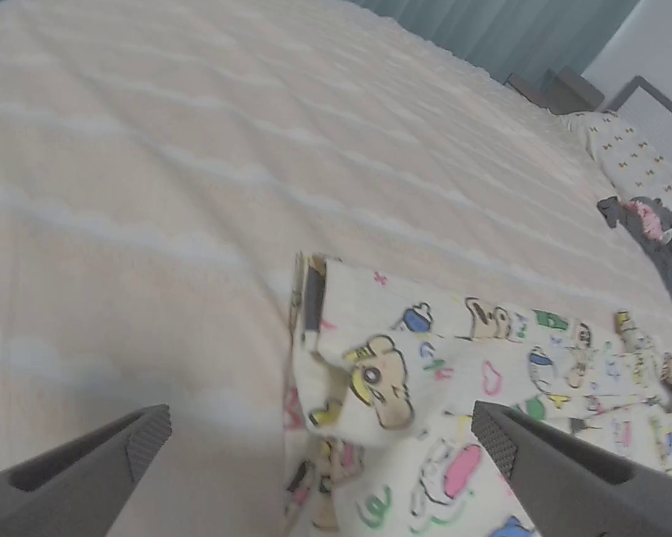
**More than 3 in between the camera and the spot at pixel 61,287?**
Yes.

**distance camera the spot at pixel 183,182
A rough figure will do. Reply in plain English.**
That's 7 in.

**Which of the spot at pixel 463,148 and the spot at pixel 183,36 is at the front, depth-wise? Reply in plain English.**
The spot at pixel 183,36 is in front.

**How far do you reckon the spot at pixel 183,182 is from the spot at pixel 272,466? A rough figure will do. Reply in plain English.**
About 6 in apart.

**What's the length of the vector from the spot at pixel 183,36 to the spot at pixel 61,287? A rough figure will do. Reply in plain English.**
13 in

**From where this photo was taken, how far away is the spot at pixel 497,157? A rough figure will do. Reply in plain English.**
The spot at pixel 497,157 sits about 18 in away.

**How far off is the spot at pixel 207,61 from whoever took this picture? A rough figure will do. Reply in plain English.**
Roughly 11 in.

